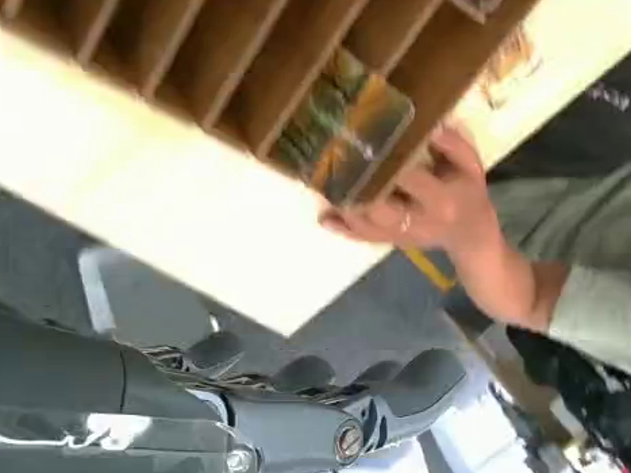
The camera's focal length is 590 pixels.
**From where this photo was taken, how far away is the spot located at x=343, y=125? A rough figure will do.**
approx. 10 inches

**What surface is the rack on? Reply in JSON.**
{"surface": "pale tabletop"}

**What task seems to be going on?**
Handling items in a slotted rack

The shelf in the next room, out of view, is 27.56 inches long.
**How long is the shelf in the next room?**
27.56 inches

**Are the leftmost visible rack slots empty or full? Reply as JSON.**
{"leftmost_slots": "empty"}

